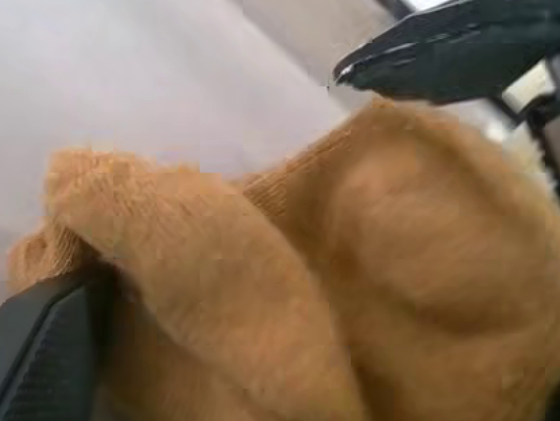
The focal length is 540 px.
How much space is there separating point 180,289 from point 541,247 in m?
0.048

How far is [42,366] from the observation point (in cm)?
6.5

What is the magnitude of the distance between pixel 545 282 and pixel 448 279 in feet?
0.038

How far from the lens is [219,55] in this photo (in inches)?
9.43

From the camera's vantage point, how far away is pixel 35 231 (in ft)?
0.361

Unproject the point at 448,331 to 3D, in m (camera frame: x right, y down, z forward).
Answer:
(0.024, 0.017, 0.076)

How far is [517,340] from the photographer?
68 mm

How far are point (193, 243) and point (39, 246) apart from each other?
44mm

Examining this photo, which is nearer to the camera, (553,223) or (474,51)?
(553,223)

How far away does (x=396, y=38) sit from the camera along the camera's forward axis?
0.352ft

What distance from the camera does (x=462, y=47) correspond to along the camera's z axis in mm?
114

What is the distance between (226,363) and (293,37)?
0.912ft

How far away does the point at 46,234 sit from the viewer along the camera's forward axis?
0.291 feet

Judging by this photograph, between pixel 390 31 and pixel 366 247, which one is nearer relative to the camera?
pixel 366 247

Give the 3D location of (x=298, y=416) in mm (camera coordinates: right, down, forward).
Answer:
(3, 28, 72)

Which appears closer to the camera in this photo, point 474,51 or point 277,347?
point 277,347

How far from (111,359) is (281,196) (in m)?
0.043

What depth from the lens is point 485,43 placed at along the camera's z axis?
11.6cm

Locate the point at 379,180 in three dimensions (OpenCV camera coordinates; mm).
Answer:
(15, -5, 83)

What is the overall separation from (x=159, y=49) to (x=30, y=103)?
3.13 inches

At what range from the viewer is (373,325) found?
0.268 ft
